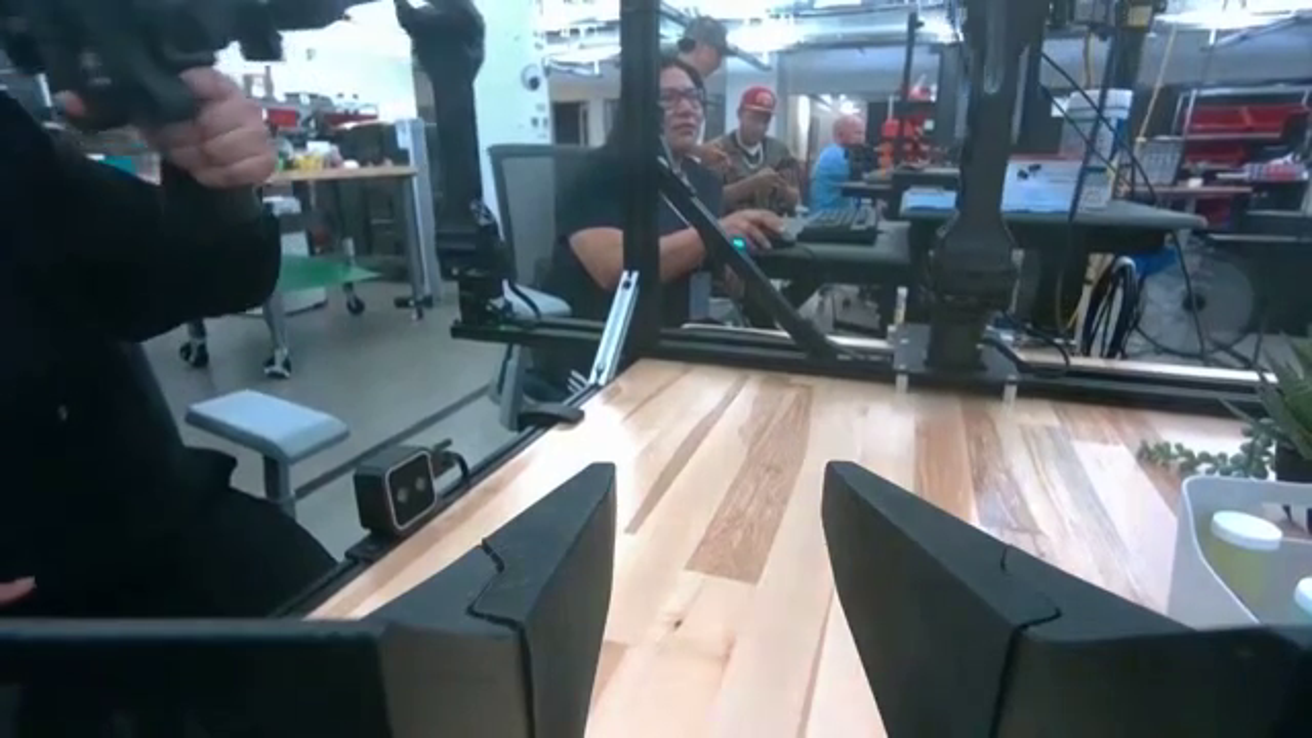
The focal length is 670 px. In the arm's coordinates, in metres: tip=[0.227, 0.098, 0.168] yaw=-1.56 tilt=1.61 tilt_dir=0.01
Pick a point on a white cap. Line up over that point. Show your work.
White cap: pixel (1241, 529)
Going straight down, the gripper lands: below the image
Gap right in the image ~ 0.276 m
Gap up in the image ~ 0.183 m
Image right, in the arm's axes = (cos(yaw), sin(yaw)) = (cos(-1.56), sin(-1.56)) = (0.011, -1.000)
Image up, in the arm's axes = (-sin(yaw), cos(yaw)) = (1.000, 0.011)
Move = gap right * image right + gap up * image up = 0.276 * (0.011, -1.000) + 0.183 * (1.000, 0.011) = (0.186, -0.274) m
Goal = tip + move = (0.227, 0.098) + (0.186, -0.274) = (0.413, -0.176) m
Length of the move = sqrt(0.186**2 + (-0.274)**2) = 0.331 m
Lined up before the move (within 0.02 m)? 0.331 >= 0.02, so no
